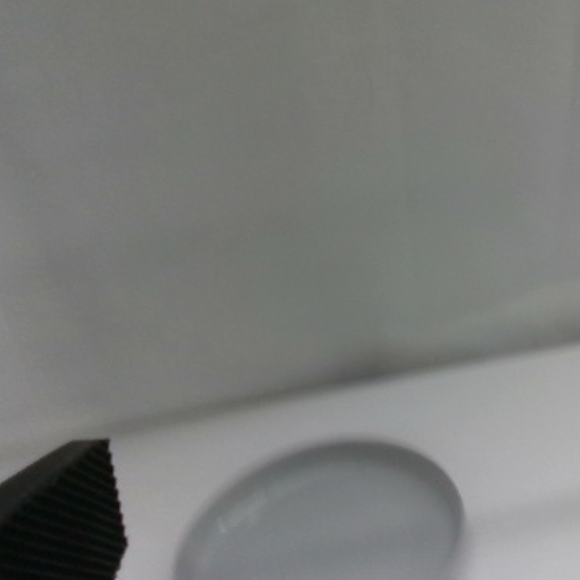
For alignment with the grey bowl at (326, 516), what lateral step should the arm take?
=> Left 2.2 in
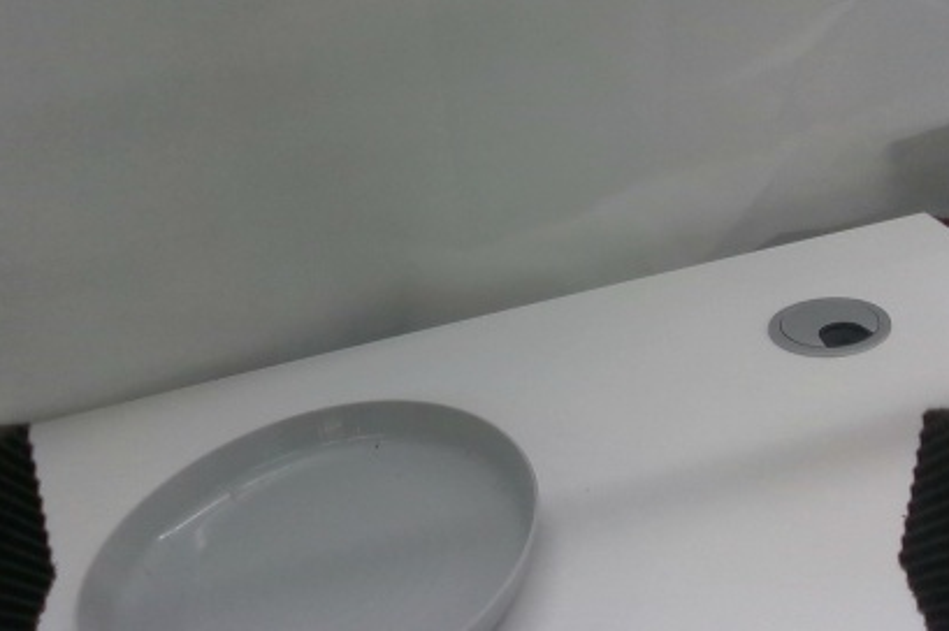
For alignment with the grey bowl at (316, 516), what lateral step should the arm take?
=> Left 2.5 in
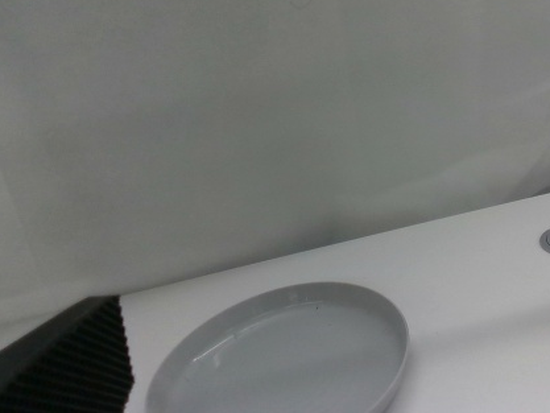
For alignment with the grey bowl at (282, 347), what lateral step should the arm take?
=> Left 2.5 in
